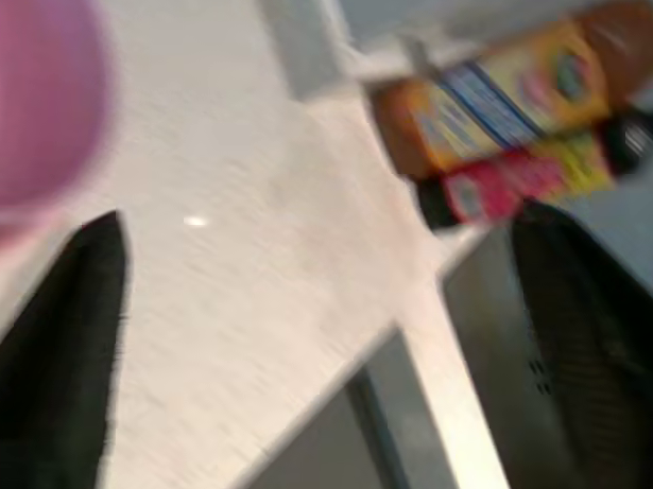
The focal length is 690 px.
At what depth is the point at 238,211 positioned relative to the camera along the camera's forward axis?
34.6cm

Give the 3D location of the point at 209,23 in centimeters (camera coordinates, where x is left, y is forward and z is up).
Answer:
(6.5, 37.4, 12.0)

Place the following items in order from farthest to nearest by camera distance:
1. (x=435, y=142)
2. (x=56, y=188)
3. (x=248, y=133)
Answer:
(x=435, y=142) → (x=248, y=133) → (x=56, y=188)

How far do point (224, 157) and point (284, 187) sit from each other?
5.5 centimetres

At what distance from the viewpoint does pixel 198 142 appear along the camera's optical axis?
0.332m

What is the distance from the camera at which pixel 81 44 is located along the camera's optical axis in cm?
19.6

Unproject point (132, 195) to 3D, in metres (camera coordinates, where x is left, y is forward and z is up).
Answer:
(0.081, 0.278, 0.020)

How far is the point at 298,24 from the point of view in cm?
43.5

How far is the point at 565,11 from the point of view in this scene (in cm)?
48.4

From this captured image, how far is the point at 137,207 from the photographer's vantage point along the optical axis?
0.914 feet

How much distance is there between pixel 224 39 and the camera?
38.3 centimetres

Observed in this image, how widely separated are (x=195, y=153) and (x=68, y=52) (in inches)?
5.21

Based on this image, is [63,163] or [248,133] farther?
[248,133]

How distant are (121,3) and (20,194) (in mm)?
161

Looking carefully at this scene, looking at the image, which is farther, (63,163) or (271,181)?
(271,181)

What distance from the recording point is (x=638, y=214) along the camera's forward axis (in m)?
0.932

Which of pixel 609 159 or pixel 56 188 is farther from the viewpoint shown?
pixel 609 159

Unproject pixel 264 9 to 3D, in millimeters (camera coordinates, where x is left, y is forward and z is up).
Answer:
(40, 437, 147)

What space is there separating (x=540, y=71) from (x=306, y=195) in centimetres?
19.4

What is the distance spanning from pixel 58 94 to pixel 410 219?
1.267 feet

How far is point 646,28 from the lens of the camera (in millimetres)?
475

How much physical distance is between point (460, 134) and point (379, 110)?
0.063 metres

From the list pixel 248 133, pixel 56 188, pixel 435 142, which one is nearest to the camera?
pixel 56 188
